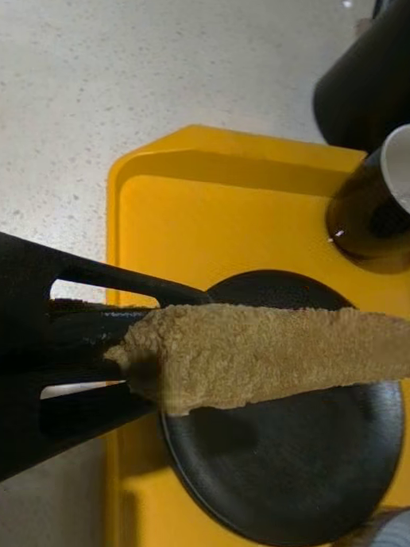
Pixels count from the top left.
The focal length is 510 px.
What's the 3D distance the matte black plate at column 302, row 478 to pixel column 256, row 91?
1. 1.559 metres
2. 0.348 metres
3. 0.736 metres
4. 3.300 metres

2

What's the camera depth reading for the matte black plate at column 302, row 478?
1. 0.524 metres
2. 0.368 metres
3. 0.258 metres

2

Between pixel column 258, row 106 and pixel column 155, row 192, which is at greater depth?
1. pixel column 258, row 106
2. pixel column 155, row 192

1

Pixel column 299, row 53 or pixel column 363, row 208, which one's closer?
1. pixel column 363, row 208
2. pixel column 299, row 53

1

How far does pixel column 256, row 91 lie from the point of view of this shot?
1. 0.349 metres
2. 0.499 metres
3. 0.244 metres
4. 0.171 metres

2

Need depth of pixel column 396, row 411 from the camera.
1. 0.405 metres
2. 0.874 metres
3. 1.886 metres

1

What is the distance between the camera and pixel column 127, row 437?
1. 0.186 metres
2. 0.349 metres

2

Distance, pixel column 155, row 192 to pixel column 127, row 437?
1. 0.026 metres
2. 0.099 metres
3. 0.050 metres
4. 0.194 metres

4

